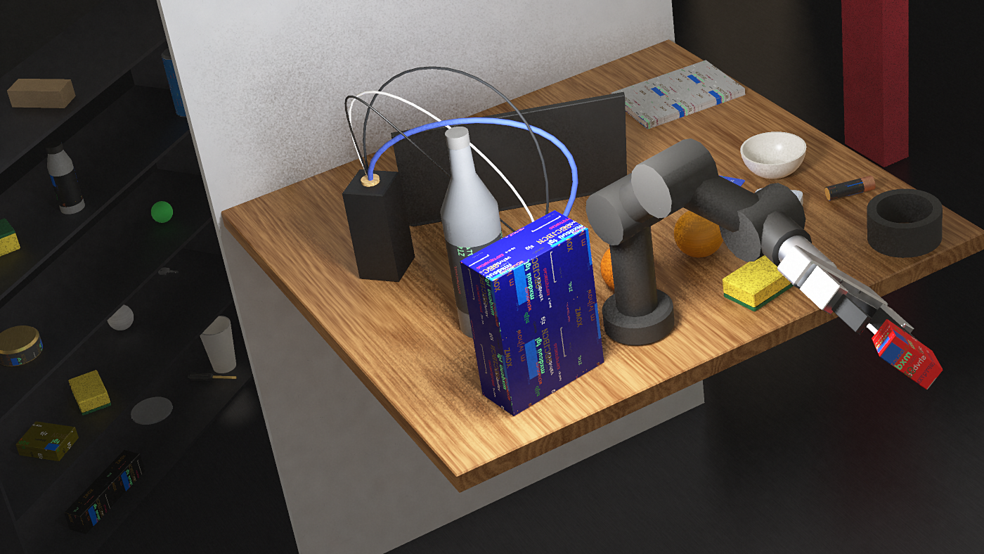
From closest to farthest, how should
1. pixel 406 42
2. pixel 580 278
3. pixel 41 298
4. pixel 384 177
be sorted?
pixel 580 278, pixel 384 177, pixel 406 42, pixel 41 298

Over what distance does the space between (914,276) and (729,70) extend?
2.256 m

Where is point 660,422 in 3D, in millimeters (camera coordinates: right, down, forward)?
(328, 283, 3487)

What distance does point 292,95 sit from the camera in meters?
2.762

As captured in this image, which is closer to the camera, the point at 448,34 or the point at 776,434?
the point at 448,34

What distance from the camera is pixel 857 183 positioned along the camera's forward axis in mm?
2583

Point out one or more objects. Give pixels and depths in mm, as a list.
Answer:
- box (907, 354): 1923 mm
- sponge (755, 284): 2390 mm

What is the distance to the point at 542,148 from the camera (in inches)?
101.63

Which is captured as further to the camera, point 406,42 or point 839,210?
point 406,42

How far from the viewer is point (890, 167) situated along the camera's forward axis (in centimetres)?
414.7

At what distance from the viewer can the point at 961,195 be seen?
401.1 centimetres

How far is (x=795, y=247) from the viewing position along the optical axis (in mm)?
2047

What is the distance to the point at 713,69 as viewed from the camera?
2.938 metres

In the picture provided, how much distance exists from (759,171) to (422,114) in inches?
22.84

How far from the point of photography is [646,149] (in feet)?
9.115

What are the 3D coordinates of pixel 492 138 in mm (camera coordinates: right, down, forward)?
(1, -196, 2545)

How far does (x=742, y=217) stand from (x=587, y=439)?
1304mm

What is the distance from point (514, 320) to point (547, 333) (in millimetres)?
66
